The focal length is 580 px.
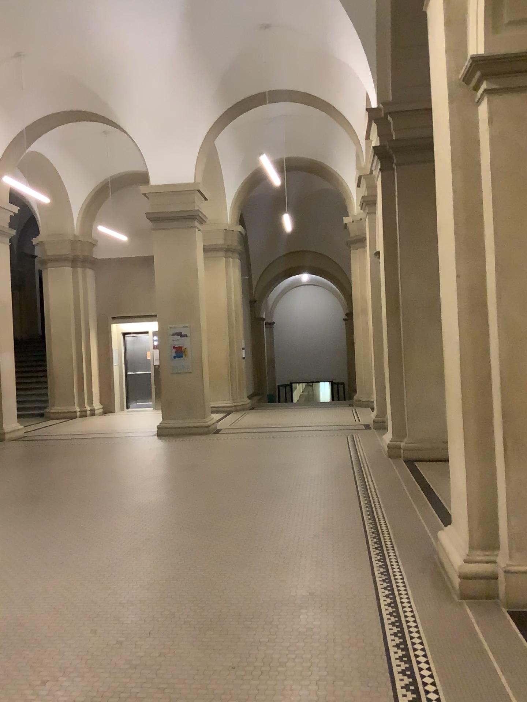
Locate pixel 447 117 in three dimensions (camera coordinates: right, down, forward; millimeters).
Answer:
(1171, -1427, 3684)

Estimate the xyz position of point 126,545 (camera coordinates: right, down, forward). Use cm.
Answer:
(-109, 162, 466)

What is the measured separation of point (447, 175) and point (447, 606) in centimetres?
261

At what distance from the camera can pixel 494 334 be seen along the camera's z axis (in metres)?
3.52

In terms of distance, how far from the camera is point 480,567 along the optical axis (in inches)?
139

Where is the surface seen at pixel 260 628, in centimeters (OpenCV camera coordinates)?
(-1, 158, 323)

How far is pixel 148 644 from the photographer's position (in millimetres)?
3117

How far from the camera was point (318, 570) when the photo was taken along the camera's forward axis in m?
3.99

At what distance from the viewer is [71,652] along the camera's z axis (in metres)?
3.06

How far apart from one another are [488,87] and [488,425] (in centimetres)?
202

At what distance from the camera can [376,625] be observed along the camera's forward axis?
10.5 feet

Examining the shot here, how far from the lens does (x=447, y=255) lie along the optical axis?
12.1 ft

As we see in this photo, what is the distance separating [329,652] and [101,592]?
1626 mm

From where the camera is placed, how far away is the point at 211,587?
3812mm

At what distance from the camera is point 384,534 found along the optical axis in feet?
15.0
